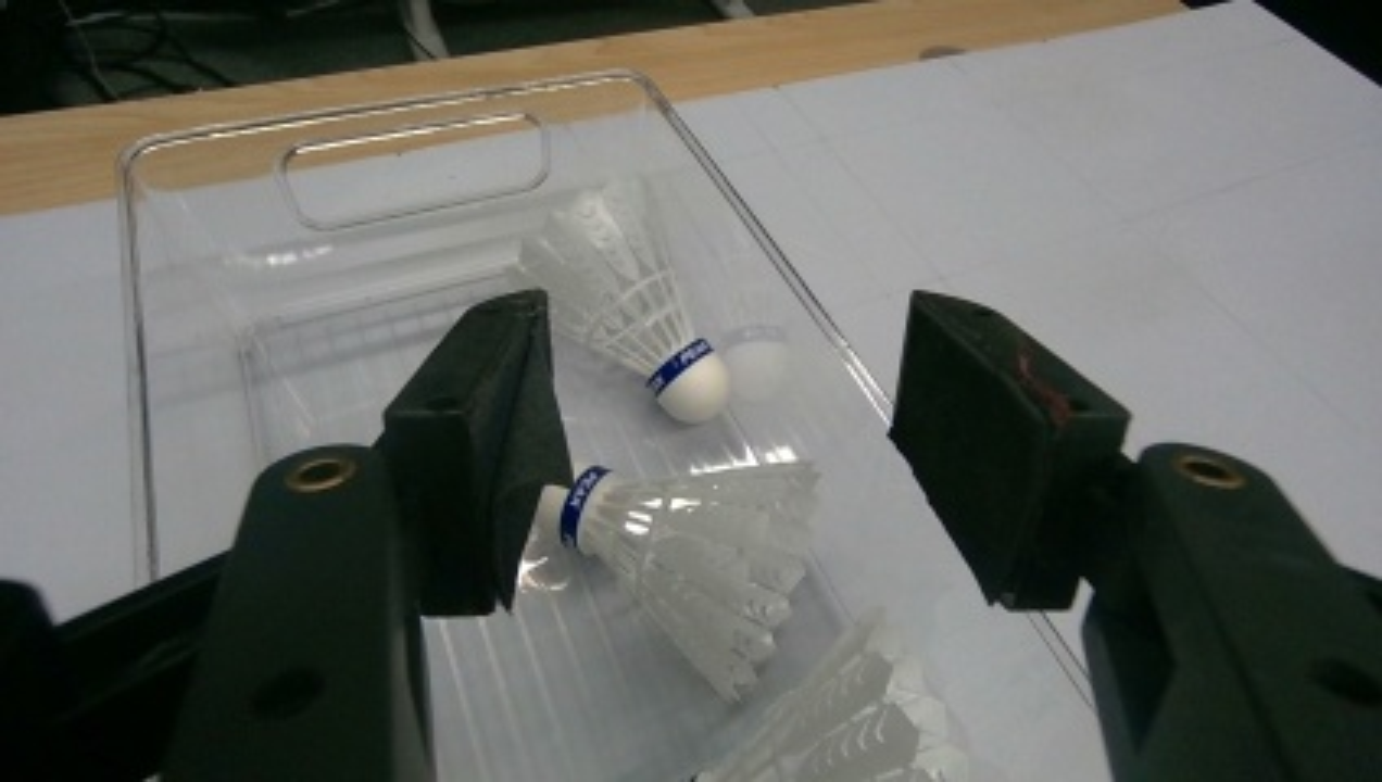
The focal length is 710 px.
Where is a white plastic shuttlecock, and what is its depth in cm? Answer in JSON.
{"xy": [699, 539], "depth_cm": 17.2}
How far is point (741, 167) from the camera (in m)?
0.342
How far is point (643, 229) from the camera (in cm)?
22.9
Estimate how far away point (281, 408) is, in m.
0.237
